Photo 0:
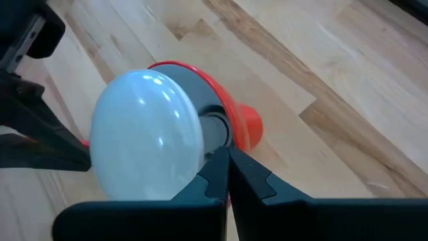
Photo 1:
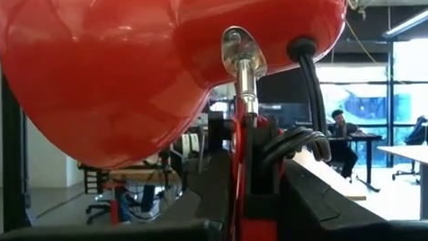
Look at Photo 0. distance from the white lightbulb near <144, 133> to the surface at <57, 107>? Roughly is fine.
Roughly 0.37 m in a straight line.
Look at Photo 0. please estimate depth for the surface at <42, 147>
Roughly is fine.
Estimated at 0.16 m.
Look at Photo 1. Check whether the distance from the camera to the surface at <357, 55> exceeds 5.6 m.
nope
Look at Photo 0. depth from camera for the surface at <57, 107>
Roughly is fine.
The surface at <57, 107> sits about 0.40 m away.
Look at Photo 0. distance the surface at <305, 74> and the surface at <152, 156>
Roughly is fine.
That's roughly 0.20 m.
